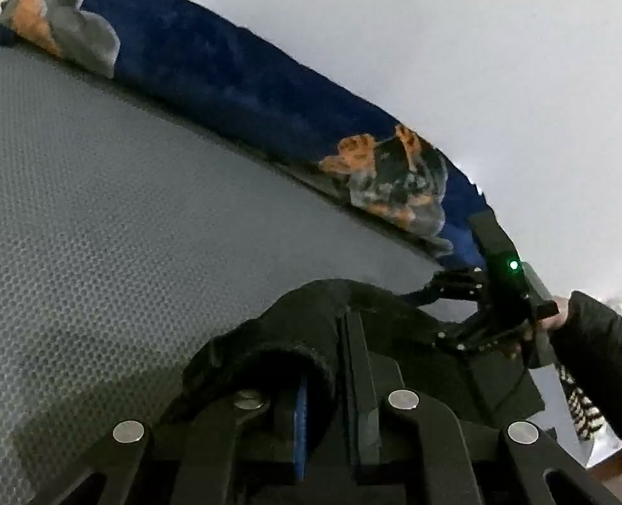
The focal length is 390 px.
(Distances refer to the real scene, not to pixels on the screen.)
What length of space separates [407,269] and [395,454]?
1.606 ft

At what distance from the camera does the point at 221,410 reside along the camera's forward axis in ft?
0.261

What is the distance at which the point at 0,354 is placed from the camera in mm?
166

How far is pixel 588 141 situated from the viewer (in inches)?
23.17

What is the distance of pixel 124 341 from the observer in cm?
23.0

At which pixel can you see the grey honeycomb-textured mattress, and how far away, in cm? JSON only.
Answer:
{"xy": [23, 198], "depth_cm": 22.1}

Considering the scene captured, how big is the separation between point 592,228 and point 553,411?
472mm

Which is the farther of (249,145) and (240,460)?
(249,145)

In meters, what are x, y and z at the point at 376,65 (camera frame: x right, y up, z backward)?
(0.085, 0.241, -0.460)

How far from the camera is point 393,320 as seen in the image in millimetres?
201

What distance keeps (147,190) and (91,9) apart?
0.618 feet

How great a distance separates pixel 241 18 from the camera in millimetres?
390

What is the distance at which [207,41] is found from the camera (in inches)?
13.07

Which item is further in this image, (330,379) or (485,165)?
(485,165)

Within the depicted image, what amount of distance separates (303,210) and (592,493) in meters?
0.419

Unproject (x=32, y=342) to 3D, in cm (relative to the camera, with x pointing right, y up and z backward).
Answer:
(-16.4, -5.6, -18.4)

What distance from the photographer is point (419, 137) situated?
50.5 cm

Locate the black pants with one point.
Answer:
(296, 318)

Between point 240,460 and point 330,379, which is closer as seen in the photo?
point 240,460
